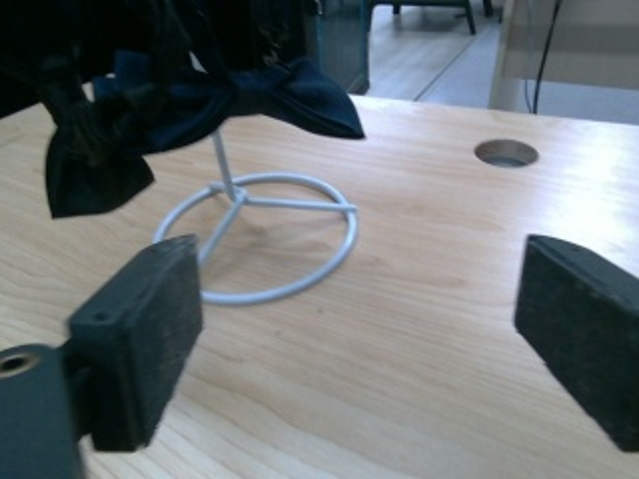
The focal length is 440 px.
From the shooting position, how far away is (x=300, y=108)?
19.7 centimetres

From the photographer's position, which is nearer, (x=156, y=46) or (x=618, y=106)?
(x=156, y=46)

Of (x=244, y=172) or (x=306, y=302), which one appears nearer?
(x=306, y=302)

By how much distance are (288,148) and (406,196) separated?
12.4 centimetres

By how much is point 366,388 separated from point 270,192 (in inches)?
7.00

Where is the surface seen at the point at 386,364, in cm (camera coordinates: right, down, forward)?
(3.2, 6.0, 20.7)

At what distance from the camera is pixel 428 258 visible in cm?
26.1

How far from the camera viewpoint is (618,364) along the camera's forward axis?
0.068 meters

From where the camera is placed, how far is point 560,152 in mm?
346

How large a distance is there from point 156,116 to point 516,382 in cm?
19.0

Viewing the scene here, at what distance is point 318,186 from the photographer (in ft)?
1.064

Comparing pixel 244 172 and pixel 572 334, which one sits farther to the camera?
pixel 244 172

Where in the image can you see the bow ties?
[192, 102]

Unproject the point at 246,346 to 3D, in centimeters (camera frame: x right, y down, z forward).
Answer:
(-3.7, 5.4, 22.2)

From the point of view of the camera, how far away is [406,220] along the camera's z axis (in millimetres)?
292

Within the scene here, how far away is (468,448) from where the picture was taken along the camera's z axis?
17.3 cm

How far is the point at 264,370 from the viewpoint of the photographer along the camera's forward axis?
21.0 cm

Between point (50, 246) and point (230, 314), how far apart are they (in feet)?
0.510
